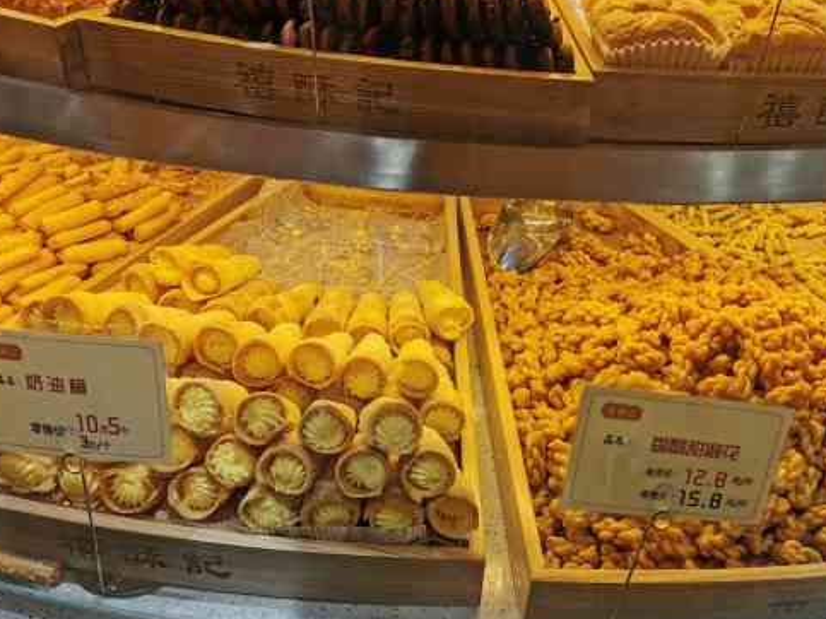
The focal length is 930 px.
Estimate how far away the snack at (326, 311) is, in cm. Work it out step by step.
Endpoints: (305, 334), (356, 293)
Real size: about 6.8 cm
Size in the image = sqrt((356 - 305)^2 + (334 - 293)^2) = 65 px
Depth = focal length * real size / size in the image = 930 * 6.8 / 65 = 97.3 cm
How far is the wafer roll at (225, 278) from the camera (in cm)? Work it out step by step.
Endpoints: (181, 287), (258, 262)
Real size: about 8.4 cm
Size in the image = sqrt((258 - 181)^2 + (287 - 262)^2) = 81 px
Depth = focal length * real size / size in the image = 930 * 8.4 / 81 = 96.4 cm
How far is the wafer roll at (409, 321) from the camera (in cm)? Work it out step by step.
Endpoints: (400, 290), (400, 345)
Real size: about 5.8 cm
Size in the image = 345 - 290 = 55 px
Depth = focal length * real size / size in the image = 930 * 5.8 / 55 = 98.1 cm
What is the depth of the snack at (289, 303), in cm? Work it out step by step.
Endpoints: (247, 313), (322, 293)
Real size: about 8.2 cm
Size in the image = sqrt((322 - 247)^2 + (313 - 293)^2) = 78 px
Depth = focal length * real size / size in the image = 930 * 8.2 / 78 = 97.8 cm
